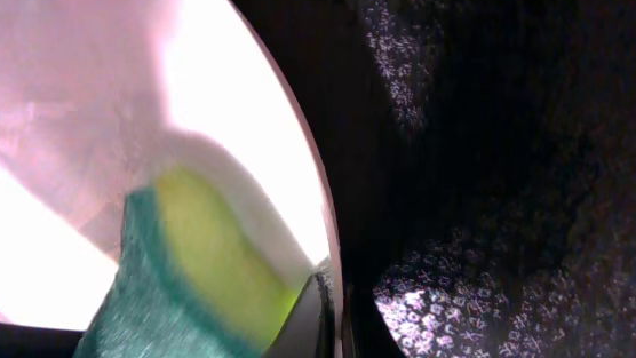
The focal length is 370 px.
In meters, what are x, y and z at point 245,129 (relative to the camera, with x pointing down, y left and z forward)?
(-0.012, 0.017, 0.090)

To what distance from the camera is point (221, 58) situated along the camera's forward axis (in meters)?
0.086

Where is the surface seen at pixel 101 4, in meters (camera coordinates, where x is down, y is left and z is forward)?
(-0.044, 0.054, 0.092)

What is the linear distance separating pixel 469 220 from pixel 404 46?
4.1 centimetres

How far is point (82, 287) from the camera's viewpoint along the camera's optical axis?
13.7 centimetres

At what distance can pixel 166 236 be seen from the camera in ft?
0.368

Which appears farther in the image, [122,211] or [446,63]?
[122,211]

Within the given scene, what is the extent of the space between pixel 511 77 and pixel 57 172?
0.133 m

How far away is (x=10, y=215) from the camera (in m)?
0.134

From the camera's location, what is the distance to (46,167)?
122 millimetres

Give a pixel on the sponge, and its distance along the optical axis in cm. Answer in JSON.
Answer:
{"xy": [187, 273], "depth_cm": 11.1}

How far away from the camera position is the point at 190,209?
0.107 meters

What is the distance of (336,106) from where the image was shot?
8.3 centimetres

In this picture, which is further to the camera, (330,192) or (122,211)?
(122,211)

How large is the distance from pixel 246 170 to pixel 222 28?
3.4 centimetres

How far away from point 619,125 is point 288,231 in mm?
74

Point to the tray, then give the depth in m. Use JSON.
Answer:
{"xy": [225, 90], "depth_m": 0.088}

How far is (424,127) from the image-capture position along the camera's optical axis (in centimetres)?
7.9

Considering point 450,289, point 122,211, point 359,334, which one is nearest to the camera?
point 359,334
